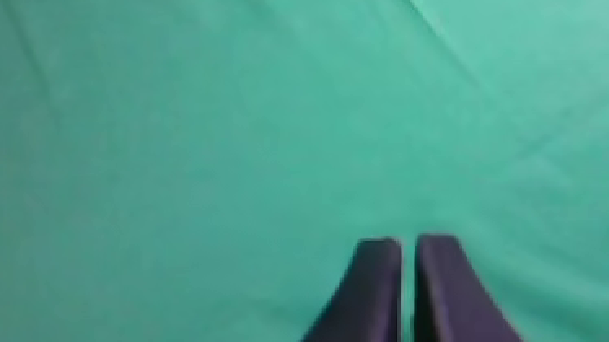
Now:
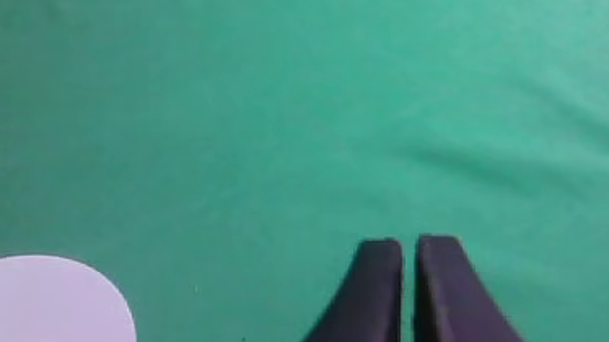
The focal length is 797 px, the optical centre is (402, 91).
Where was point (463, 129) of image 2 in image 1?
hidden
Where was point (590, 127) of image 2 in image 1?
[504, 288]
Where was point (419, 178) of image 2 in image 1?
out of view
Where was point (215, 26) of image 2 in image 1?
[92, 132]
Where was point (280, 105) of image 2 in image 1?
[174, 249]
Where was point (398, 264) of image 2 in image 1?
on the gripper
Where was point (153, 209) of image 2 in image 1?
out of view
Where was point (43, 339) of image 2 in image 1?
out of view
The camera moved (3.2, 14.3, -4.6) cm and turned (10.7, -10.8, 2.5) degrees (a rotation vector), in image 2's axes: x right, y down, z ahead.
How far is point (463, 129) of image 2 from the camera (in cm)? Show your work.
In image 1: hidden, so can't triangulate
Depth: about 39.9 cm
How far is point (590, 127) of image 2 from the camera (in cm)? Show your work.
In image 1: (504, 288)
Lens distortion: small
Corrected for the turn = (504, 288) rotated by (-10.7, 10.8, -2.5) degrees = (689, 461)
Disparity in y = 461 - 127 = 334 px
Pixels from centre = 461 - 91 = 370 px
Depth = (focal length * move down - pixels from centre * move ahead) / disparity = (797 * 14.3 - 370 * (-4.6)) / 334 = (11397.1 - (-1702)) / 334 = 13099.1 / 334 = 39.2 cm
